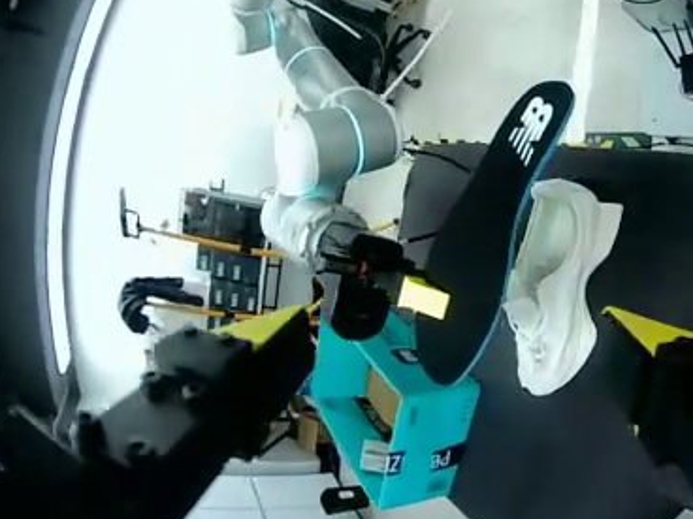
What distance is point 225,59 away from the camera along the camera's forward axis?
297.4 centimetres

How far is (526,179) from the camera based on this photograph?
0.260 meters

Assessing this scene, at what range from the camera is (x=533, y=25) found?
150.9 cm

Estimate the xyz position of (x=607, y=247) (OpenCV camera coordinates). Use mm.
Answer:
(318, -3, 415)

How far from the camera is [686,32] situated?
2.234ft

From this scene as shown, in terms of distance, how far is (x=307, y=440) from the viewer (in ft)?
12.312

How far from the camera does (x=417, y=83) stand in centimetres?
255.2

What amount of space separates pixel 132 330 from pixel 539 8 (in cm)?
332.0

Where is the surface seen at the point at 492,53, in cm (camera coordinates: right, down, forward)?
(75.0, -109.4, 180.0)

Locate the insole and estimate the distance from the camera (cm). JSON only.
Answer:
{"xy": [488, 224], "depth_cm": 28.4}

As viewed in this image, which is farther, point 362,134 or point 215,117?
point 215,117

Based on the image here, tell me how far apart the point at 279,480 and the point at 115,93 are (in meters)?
3.755

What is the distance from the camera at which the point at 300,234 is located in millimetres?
469

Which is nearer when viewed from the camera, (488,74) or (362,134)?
(362,134)

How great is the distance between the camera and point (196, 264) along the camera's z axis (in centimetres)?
319.0

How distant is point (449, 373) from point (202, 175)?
10.812 feet

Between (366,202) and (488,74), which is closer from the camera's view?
(488,74)

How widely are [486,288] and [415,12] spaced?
126.30 inches
